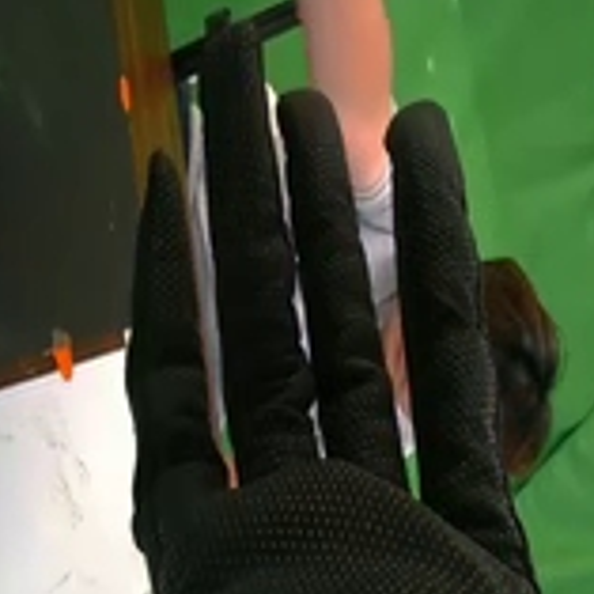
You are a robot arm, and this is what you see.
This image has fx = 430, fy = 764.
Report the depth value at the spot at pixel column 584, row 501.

approximately 101 cm

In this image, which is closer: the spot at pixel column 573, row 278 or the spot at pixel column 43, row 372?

the spot at pixel column 43, row 372

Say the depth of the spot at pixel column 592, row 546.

approximately 100 cm

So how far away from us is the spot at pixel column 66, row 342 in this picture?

approximately 24 cm

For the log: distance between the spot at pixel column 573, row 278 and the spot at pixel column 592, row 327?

approximately 9 cm

